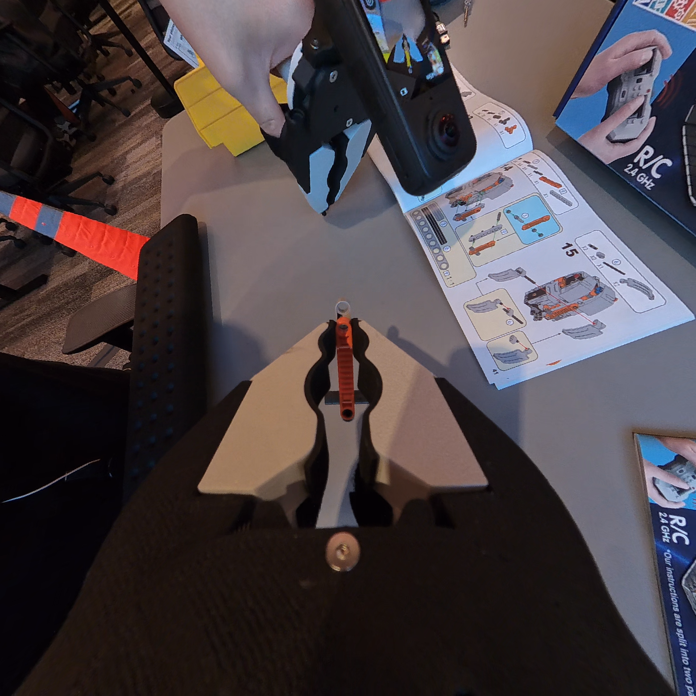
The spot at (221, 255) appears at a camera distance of 359 mm.
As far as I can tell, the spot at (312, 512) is 219 mm from the camera.
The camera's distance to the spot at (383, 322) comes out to 255 mm.
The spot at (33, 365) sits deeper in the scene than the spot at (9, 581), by 85 mm.
